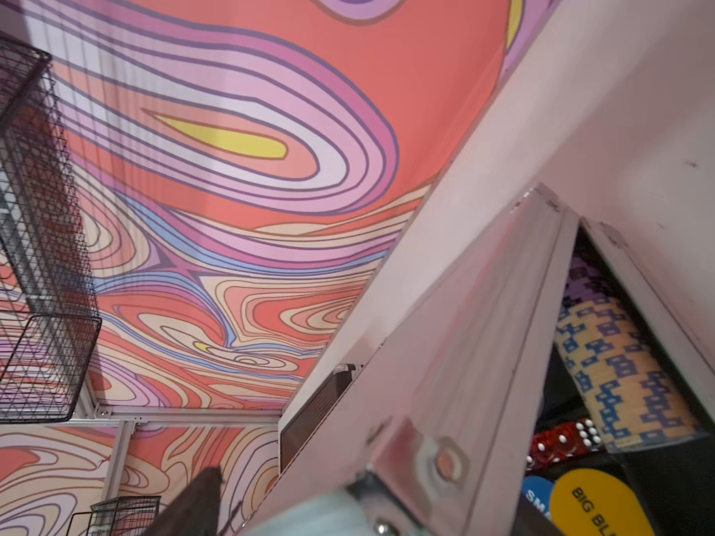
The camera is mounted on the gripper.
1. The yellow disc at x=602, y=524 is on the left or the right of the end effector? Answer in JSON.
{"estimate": "right"}
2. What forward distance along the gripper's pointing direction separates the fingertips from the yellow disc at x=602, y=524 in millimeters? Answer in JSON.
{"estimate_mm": 56}
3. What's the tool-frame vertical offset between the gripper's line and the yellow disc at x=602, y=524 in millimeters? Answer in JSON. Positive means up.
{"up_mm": -109}
